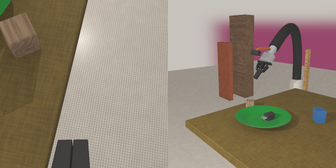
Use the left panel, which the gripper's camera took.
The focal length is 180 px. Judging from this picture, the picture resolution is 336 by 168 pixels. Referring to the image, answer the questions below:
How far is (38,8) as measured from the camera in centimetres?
27.7

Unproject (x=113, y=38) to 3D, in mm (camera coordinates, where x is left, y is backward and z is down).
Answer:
(-161, -988, -247)

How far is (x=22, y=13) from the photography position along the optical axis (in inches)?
8.99

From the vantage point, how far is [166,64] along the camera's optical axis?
0.951m

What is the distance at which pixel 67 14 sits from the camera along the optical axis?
0.904 feet

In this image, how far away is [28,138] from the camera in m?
0.216

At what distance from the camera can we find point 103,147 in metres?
0.807

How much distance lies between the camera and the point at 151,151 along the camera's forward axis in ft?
2.658

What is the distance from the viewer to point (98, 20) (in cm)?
102.2

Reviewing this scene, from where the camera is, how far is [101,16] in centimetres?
103.2
